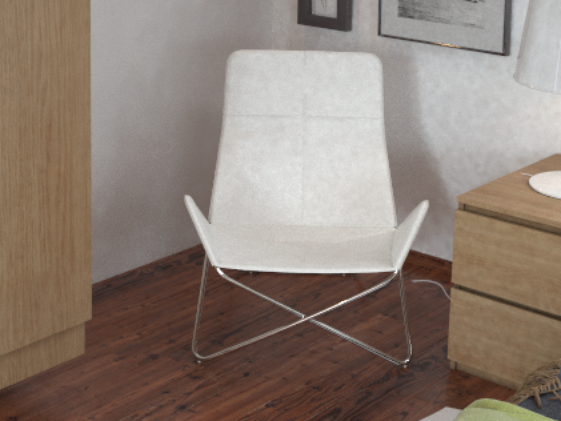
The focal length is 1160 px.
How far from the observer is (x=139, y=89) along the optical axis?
154 inches

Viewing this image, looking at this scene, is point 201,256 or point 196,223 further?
point 201,256

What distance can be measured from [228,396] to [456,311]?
68cm

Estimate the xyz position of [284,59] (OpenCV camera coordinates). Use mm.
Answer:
(13, -487, 3732)

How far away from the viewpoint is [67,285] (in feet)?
9.97

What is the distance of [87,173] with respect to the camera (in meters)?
3.00

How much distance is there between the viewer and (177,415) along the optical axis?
3.14 m

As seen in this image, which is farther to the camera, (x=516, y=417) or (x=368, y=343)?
(x=368, y=343)

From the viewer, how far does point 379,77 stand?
3.73m

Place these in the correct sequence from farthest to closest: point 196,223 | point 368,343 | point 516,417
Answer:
1. point 368,343
2. point 196,223
3. point 516,417

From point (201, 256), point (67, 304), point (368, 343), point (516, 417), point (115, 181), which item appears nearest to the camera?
point (516, 417)

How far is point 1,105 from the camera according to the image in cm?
273

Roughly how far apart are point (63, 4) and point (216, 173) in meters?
1.02

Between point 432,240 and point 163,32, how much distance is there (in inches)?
46.7

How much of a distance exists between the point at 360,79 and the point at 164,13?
28.3 inches

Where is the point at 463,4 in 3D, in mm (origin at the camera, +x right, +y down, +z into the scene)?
(602, -675, 3778)

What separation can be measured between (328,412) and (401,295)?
504 mm

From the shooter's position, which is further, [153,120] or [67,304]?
[153,120]

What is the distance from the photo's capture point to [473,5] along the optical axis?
3754 millimetres

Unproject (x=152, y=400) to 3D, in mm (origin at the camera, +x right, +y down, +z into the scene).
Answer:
(-341, 497, 3214)

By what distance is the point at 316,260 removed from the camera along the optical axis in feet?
11.0

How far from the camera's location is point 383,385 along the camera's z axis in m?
3.33

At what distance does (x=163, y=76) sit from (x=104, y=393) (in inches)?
47.2
